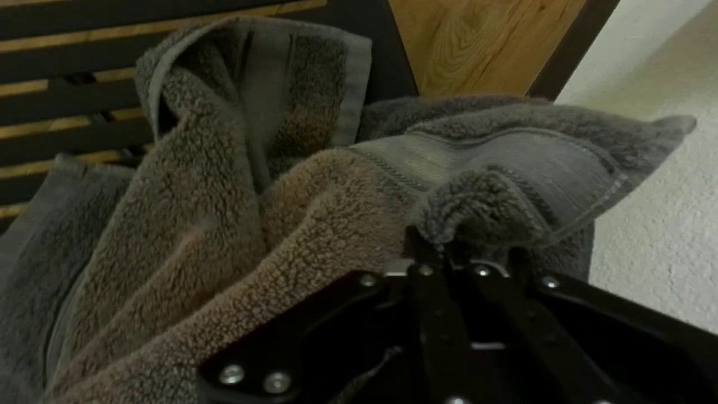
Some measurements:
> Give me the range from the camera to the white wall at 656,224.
Depth: 43.4 cm.
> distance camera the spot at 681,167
About 44.5 cm from the camera.
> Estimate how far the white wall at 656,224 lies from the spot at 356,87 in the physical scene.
Somewhere around 36.7 cm.
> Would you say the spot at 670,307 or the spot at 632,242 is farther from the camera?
That's the spot at 632,242.
